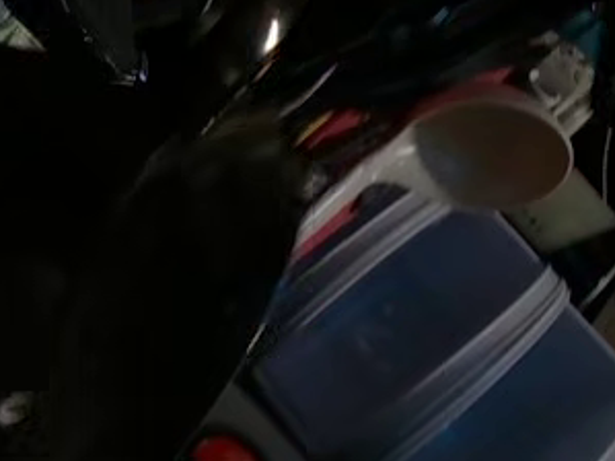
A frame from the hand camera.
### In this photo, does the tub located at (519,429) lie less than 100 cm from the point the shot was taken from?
Yes

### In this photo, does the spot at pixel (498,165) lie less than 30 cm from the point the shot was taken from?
No

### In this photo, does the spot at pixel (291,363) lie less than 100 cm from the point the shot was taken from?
Yes

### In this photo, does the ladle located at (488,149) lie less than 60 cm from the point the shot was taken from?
Yes

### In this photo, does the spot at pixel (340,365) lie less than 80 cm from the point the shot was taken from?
Yes

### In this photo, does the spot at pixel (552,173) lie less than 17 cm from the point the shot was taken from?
No

